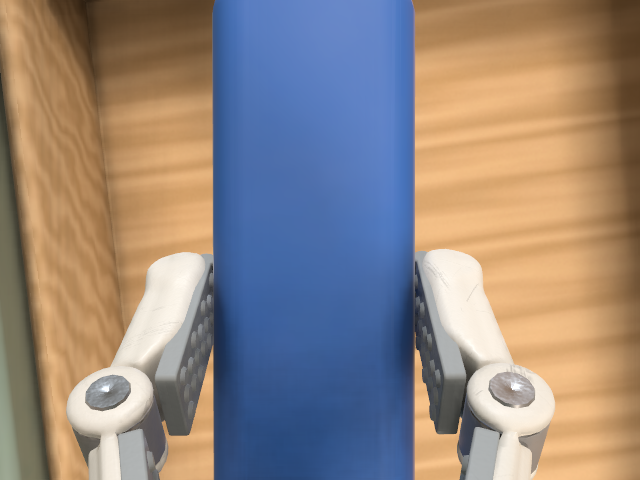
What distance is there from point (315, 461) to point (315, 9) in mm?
83

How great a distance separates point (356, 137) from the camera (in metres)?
0.111

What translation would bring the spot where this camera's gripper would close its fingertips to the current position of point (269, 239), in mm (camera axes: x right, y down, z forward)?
(-8, -14, -8)

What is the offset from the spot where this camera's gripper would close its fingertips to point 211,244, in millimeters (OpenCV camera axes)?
(-58, -11, 210)

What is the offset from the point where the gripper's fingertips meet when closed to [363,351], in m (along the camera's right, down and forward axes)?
(0.009, 0.007, -0.008)

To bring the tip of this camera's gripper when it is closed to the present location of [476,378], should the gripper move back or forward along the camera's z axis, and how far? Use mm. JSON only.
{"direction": "back", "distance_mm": 26}

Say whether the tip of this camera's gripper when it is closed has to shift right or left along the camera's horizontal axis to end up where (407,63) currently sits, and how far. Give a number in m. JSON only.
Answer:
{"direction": "right", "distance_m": 0.018}

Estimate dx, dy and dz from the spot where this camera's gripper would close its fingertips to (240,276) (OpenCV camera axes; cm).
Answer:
(-1.4, -0.7, -0.7)

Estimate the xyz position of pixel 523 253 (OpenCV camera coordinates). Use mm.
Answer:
(110, 7, 326)

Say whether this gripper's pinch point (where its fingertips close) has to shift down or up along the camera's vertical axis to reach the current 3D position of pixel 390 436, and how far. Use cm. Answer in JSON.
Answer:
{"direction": "down", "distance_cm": 2.3}

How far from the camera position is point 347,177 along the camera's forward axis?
11.1cm

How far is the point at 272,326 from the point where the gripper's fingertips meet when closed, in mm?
11

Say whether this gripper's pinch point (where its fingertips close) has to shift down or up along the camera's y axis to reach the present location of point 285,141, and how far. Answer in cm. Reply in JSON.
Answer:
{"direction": "up", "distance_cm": 3.2}

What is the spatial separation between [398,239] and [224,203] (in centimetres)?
3.3

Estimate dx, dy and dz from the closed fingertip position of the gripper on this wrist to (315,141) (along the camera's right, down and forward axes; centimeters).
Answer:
(0.0, -3.2, -0.8)

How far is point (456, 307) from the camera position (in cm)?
10.6

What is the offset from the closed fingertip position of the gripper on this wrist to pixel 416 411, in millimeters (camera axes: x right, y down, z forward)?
(54, 80, 209)

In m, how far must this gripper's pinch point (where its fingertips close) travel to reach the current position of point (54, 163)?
0.196

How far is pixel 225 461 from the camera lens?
0.114 m

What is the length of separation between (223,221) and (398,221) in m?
0.033
